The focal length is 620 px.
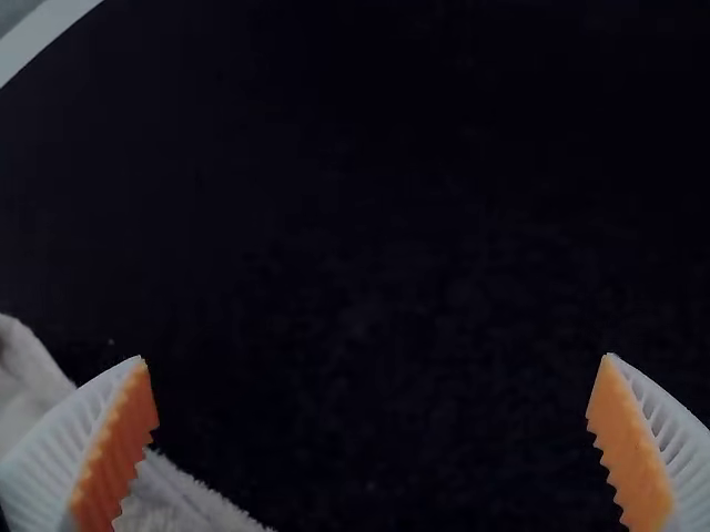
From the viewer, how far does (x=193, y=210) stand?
0.255 meters

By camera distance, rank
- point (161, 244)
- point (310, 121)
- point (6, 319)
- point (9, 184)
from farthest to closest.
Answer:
point (9, 184) > point (310, 121) > point (161, 244) > point (6, 319)

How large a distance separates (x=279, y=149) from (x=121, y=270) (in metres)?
0.088

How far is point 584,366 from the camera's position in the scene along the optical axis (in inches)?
7.11

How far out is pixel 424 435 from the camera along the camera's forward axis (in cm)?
17.9

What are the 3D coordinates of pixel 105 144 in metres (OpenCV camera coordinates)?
(-0.141, -0.073, 0.303)

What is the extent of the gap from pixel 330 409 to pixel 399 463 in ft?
0.097

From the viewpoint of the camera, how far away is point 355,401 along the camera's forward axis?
0.190 meters

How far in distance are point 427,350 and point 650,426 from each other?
0.101m

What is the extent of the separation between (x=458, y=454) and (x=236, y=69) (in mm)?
240

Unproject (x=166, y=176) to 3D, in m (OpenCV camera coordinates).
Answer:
(-0.092, -0.047, 0.273)

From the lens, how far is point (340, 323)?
0.683ft

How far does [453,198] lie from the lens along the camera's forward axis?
0.755 ft

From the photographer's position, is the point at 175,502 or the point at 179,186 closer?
the point at 175,502

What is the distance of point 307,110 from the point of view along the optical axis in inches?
10.99

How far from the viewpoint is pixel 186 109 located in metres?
0.303

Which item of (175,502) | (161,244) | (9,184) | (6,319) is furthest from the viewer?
(9,184)

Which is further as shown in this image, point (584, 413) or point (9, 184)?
point (9, 184)

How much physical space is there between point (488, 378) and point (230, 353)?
89 mm

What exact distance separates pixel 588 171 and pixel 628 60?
8.8 cm

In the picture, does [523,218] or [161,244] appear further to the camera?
[161,244]

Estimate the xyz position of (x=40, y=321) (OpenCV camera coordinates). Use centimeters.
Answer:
(-14.4, 2.0, 23.8)

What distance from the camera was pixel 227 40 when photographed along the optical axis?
1.111 feet
